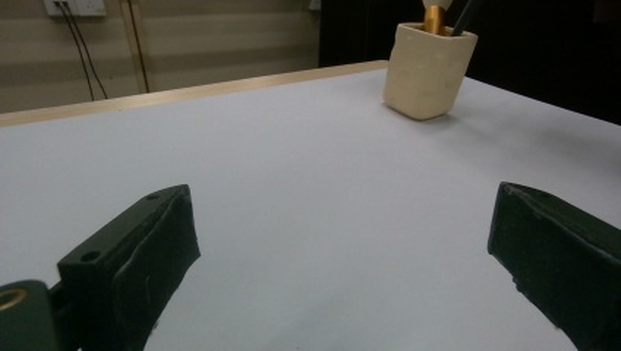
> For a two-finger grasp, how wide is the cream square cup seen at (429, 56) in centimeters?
roughly 9.6 cm
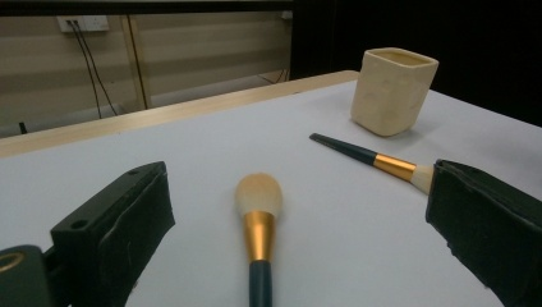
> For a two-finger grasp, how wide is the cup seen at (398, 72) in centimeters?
roughly 9.5 cm
